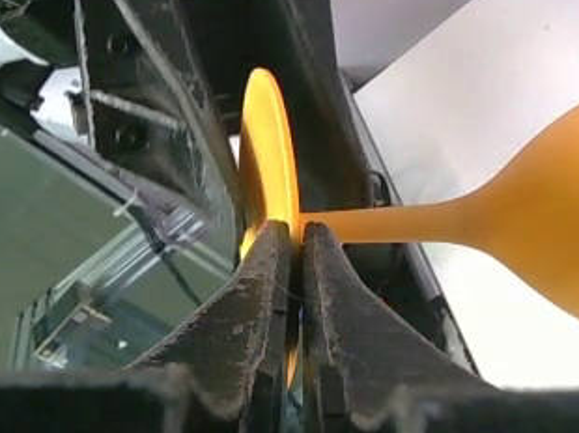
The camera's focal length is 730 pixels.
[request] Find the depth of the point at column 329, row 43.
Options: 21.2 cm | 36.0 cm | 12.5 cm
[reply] 21.2 cm
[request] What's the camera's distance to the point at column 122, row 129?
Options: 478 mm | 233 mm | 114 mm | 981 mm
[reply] 233 mm
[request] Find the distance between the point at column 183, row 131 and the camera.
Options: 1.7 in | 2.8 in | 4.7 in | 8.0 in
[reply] 8.0 in
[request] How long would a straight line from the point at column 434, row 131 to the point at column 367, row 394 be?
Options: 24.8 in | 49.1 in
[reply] 24.8 in
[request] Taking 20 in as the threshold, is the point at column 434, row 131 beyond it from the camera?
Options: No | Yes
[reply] Yes
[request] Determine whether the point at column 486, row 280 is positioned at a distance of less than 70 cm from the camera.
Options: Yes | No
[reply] Yes
